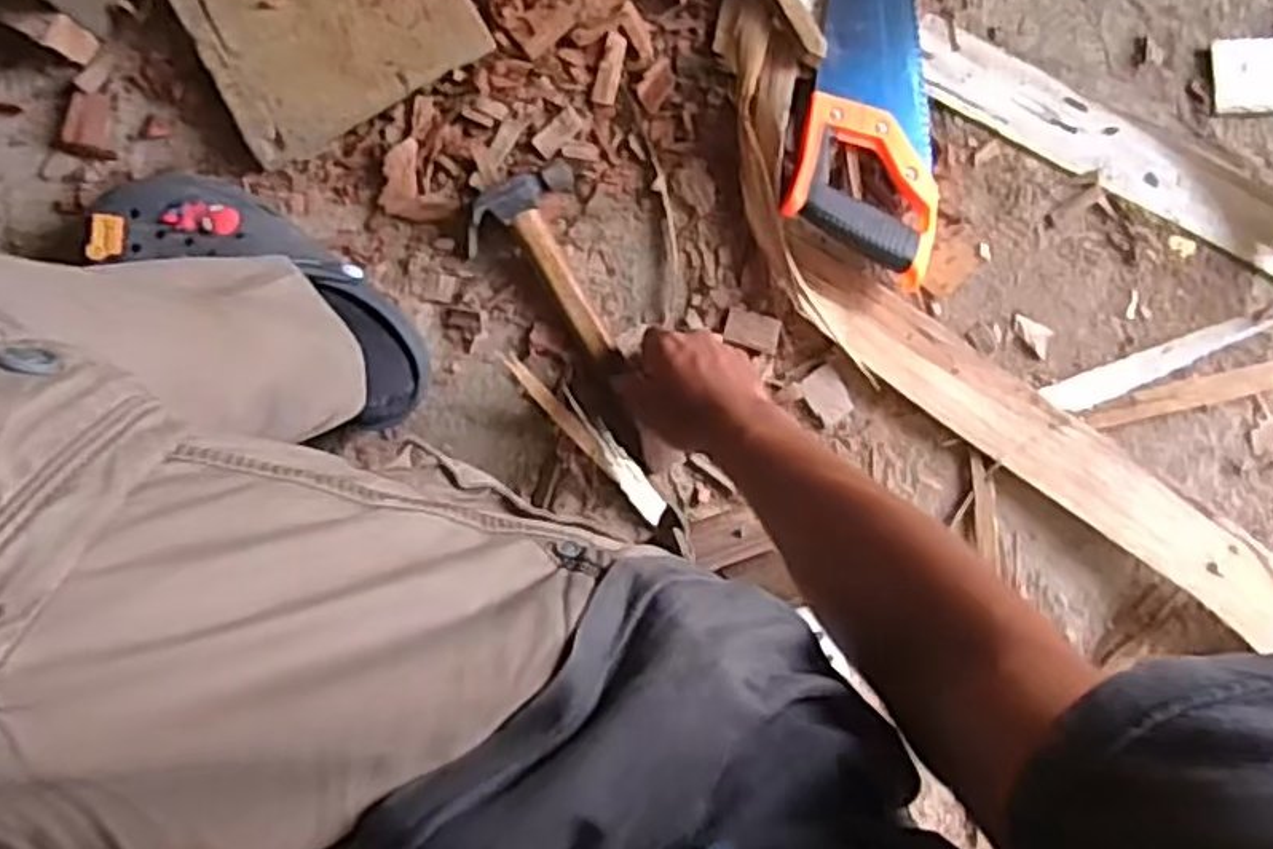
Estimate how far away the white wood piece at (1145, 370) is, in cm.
78.1
